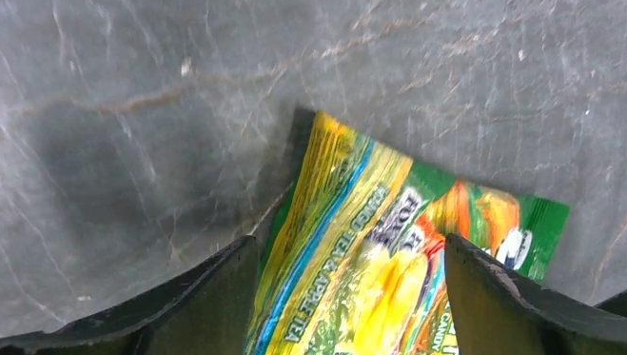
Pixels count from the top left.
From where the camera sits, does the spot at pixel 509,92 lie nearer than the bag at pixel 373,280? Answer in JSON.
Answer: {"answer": false}
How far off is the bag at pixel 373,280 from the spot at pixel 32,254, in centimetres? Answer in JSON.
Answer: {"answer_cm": 11.3}
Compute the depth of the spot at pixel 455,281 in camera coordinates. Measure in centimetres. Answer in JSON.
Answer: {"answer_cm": 12.8}
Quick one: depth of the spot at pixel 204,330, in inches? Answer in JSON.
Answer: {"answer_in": 3.9}
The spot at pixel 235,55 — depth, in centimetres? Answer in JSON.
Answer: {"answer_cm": 14.6}
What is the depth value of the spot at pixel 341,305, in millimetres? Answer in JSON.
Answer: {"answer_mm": 157}
